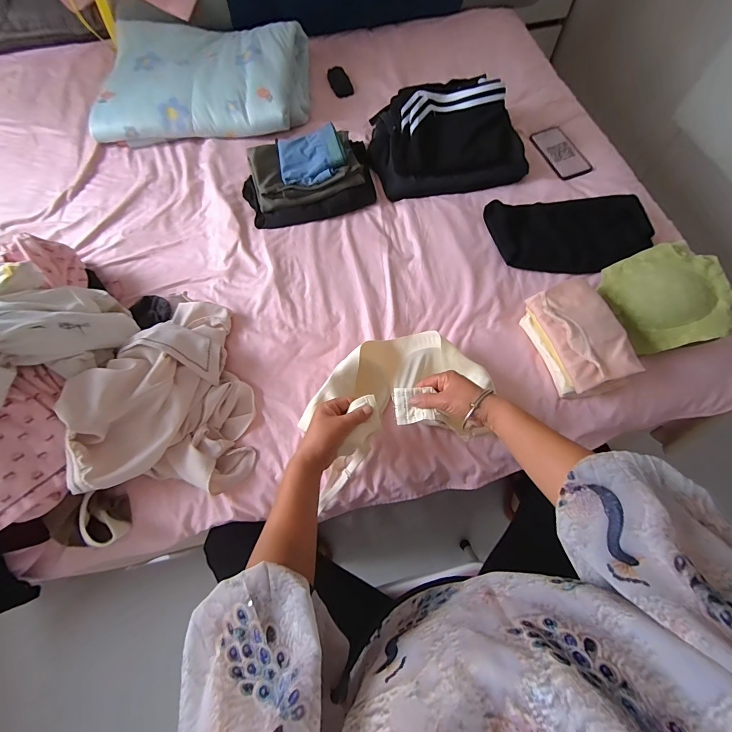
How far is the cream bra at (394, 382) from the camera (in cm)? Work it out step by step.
Opposite edges: (328, 474), (493, 387)
Actual span ≈ 30.8 cm
Apparent span = √((493 − 328)² + (474 − 387)²) = 187 px
Focal length ≈ 350 px
Depth = focal length × actual span ÷ apparent span = 350 × 30.8 ÷ 187 = 57.6 cm
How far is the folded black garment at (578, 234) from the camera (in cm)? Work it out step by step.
Opposite edges: (492, 239), (654, 233)
Actual span ≈ 33.1 cm
Apparent span = √((654 − 492)² + (239 − 233)²) = 162 px
Depth = focal length × actual span ÷ apparent span = 350 × 33.1 ÷ 162 = 71.5 cm
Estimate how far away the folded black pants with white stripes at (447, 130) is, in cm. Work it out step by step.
Opposite edges: (368, 160), (518, 133)
Actual span ≈ 34.7 cm
Apparent span = √((518 − 368)² + (160 − 133)²) = 152 px
Depth = focal length × actual span ÷ apparent span = 350 × 34.7 ÷ 152 = 79.9 cm
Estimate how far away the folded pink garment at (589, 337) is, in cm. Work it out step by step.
Opposite edges: (551, 287), (607, 389)
Actual span ≈ 19.8 cm
Apparent span = √((607 − 551)² + (389 − 287)²) = 116 px
Depth = focal length × actual span ÷ apparent span = 350 × 19.8 ÷ 116 = 59.7 cm
